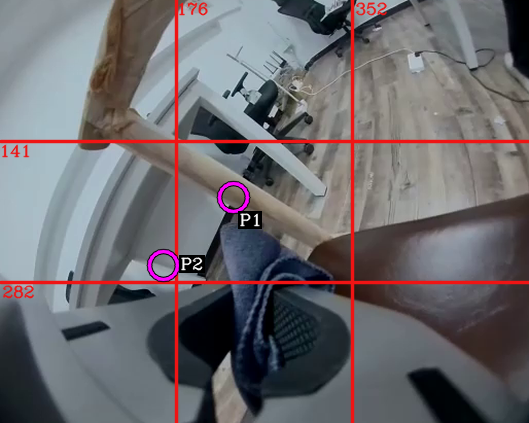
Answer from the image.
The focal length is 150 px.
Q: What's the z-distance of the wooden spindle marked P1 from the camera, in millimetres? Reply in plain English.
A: Approximately 124 millimeters.
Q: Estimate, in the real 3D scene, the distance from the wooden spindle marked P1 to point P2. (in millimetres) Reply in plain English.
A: ~1400 millimeters
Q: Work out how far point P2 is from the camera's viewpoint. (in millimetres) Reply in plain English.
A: About 1142 millimeters.
